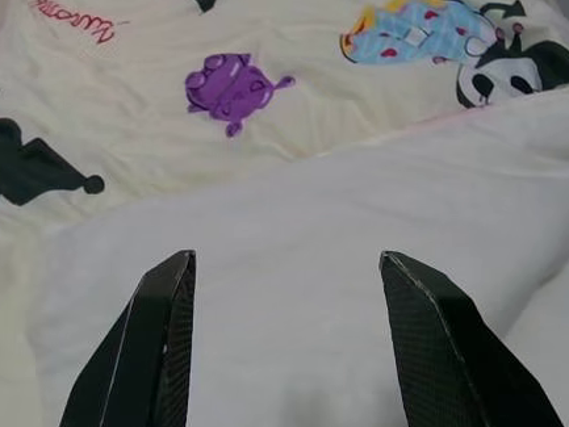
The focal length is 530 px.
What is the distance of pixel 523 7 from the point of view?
513 mm

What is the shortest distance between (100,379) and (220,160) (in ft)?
1.398

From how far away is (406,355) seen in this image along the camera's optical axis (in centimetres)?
10.4

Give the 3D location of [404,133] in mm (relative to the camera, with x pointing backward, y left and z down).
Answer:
(-425, -94, -63)

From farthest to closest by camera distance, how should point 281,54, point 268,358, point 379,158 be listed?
1. point 281,54
2. point 379,158
3. point 268,358

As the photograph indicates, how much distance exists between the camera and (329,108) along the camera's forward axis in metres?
0.503

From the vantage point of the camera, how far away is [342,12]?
567 millimetres

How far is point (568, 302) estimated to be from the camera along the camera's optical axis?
1.270ft

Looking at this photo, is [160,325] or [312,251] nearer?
[160,325]

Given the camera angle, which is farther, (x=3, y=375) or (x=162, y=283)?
(x=3, y=375)

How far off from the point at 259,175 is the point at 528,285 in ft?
0.682

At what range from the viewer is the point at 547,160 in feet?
1.309

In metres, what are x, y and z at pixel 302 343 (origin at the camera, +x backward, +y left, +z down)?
(-0.336, -0.011, 0.081)

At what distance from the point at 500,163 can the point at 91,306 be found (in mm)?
316

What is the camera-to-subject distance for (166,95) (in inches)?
21.81

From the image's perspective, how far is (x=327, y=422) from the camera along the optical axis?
315 mm

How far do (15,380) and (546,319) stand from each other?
38.0cm

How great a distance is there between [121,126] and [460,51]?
336mm

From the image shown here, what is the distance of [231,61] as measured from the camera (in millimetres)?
563

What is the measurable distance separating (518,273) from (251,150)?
0.246m

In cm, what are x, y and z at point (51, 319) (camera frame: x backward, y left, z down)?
(-38.7, 17.3, 8.0)

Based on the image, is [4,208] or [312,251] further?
[4,208]

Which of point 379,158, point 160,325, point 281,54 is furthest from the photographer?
point 281,54
